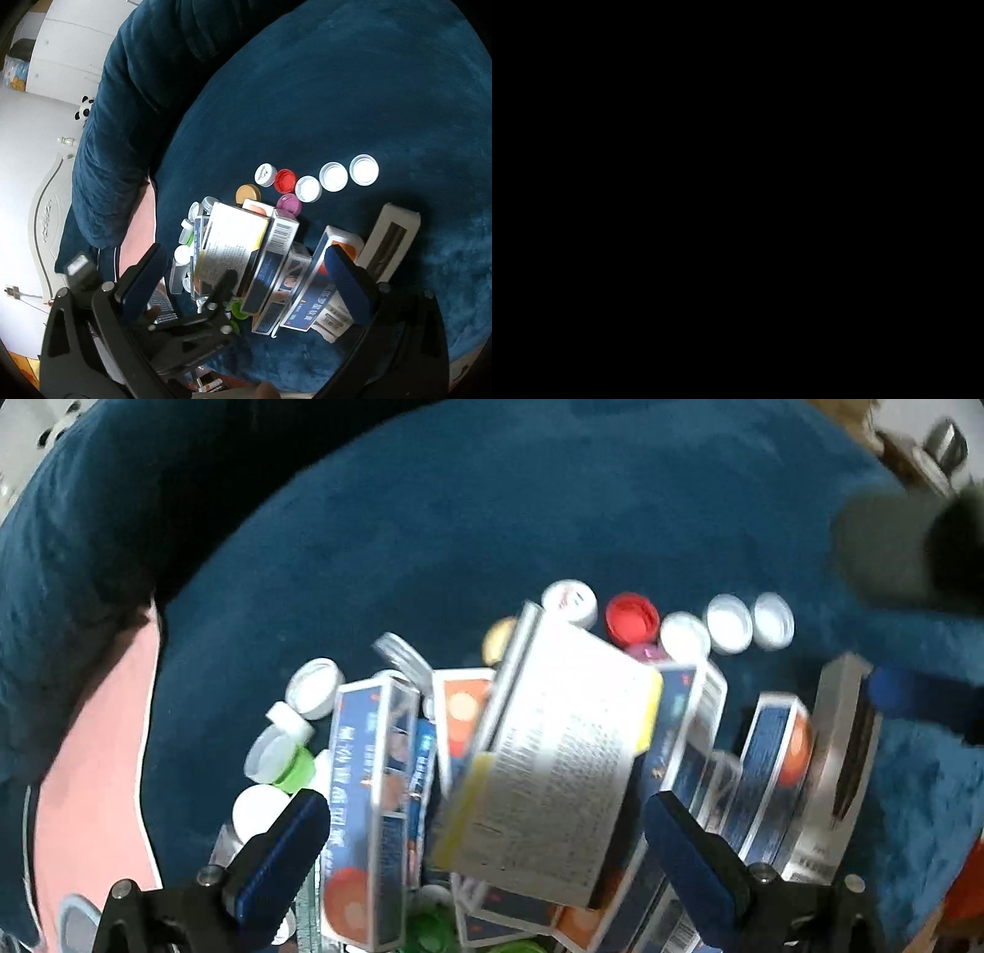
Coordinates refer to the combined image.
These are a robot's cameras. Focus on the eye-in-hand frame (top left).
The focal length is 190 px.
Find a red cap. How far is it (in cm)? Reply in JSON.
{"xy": [285, 180], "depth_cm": 22.8}
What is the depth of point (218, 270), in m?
0.20
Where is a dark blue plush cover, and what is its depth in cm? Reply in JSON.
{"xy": [353, 101], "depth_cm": 18.8}
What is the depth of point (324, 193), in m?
0.20
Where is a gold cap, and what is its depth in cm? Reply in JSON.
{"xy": [247, 193], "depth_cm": 26.3}
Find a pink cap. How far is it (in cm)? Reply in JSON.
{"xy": [290, 203], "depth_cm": 22.1}
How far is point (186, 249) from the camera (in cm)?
33.4
